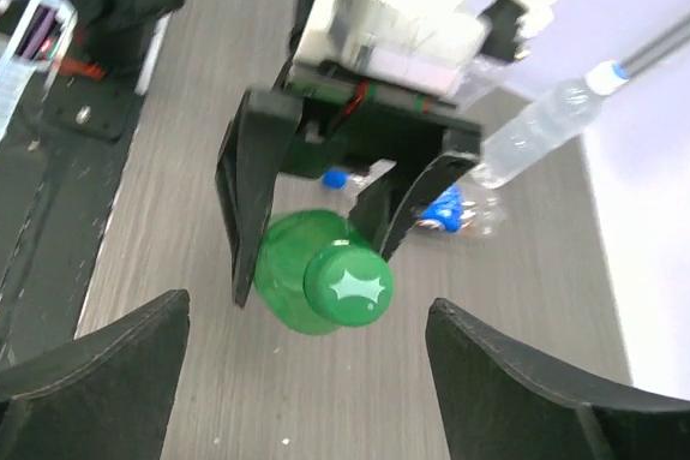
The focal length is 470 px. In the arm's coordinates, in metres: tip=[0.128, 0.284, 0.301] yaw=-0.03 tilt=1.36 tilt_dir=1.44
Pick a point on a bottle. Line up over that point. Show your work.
Bottle: at (321, 278)
Going straight down, the gripper lands at: (158, 411)
Error right in the image ~ 0.011 m
Error up in the image ~ 0.015 m
Image right, in the arm's axes = (cos(yaw), sin(yaw)) = (cos(-0.03), sin(-0.03)) = (1.000, -0.030)
Image up, in the arm's axes = (-sin(yaw), cos(yaw)) = (0.030, 1.000)
Move = error right * image right + error up * image up = 0.011 * (1.000, -0.030) + 0.015 * (0.030, 1.000) = (0.011, 0.015) m
Target = tip + move = (0.128, 0.284) + (0.011, 0.015) = (0.139, 0.299) m
Distance to move = sqrt(0.011**2 + 0.015**2) = 0.019 m
Lined up already (within 0.02 m)? 0.019 < 0.02, so yes
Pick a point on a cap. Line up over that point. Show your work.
Cap: at (348, 279)
Going straight down, the gripper lands at: (158, 411)
Error right in the image ~ 0.019 m
Error up in the image ~ 0.015 m
Image right, in the arm's axes = (cos(yaw), sin(yaw)) = (cos(-0.03), sin(-0.03)) = (1.000, -0.030)
Image up, in the arm's axes = (-sin(yaw), cos(yaw)) = (0.030, 1.000)
Move = error right * image right + error up * image up = 0.019 * (1.000, -0.030) + 0.015 * (0.030, 1.000) = (0.019, 0.014) m
Target = tip + move = (0.128, 0.284) + (0.019, 0.014) = (0.147, 0.298) m
Distance to move = sqrt(0.019**2 + 0.014**2) = 0.024 m
Lined up already (within 0.02 m)? 0.024 >= 0.02, so no
